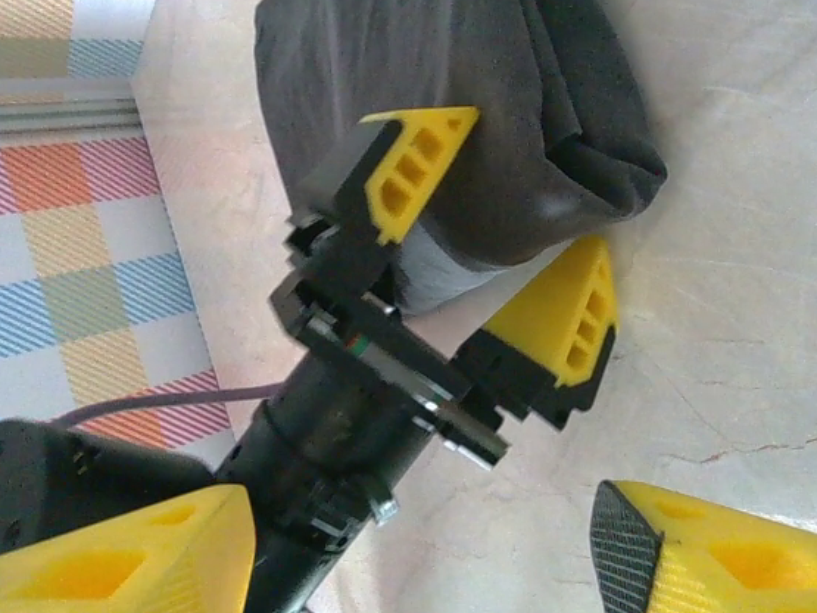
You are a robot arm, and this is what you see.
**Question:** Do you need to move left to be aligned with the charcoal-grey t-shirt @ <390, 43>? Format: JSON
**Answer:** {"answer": true}

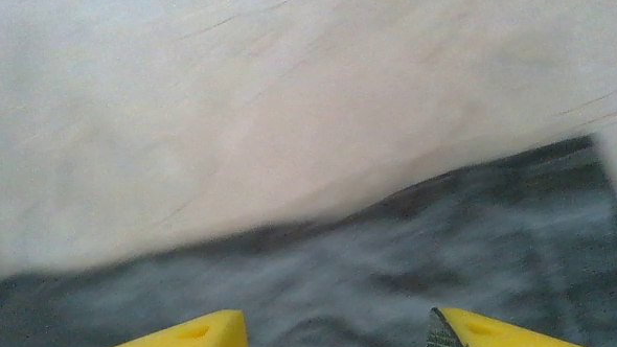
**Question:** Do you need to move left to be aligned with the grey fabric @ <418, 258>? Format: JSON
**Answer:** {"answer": false}

